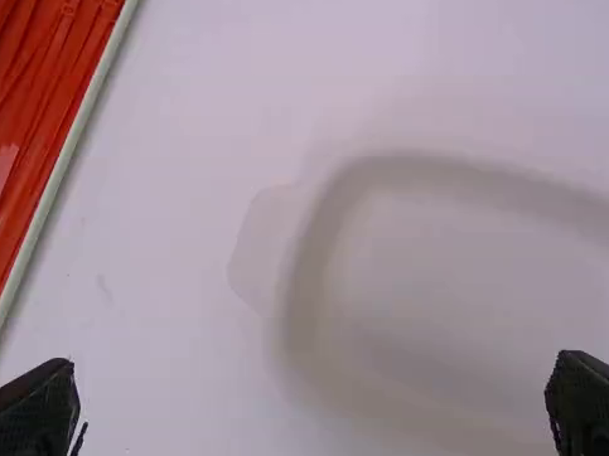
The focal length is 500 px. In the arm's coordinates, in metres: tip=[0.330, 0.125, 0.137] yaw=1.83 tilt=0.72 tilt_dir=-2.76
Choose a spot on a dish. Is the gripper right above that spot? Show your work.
Dish: at (475, 285)
Spot straight below the gripper: (355, 353)
Gap right in the image ≈ 0.065 m
Gap up in the image ≈ 0.034 m
Image right, in the arm's axes = (cos(yaw), sin(yaw)) = (cos(1.83), sin(1.83)) = (-0.256, 0.967)
Image up, in the arm's axes = (-sin(yaw), cos(yaw)) = (-0.967, -0.256)
Move = gap right · image right + gap up · image up = 0.065 · (-0.256, 0.967) + 0.034 · (-0.967, -0.256) = (-0.050, 0.054) m
Goal = tip + move = (0.330, 0.125) + (-0.050, 0.054) = (0.280, 0.179) m
Distance to move = √((-0.050)² + 0.054²) = 0.074 m
Lined up (within 0.02 m)? 0.074 ≥ 0.02, so no
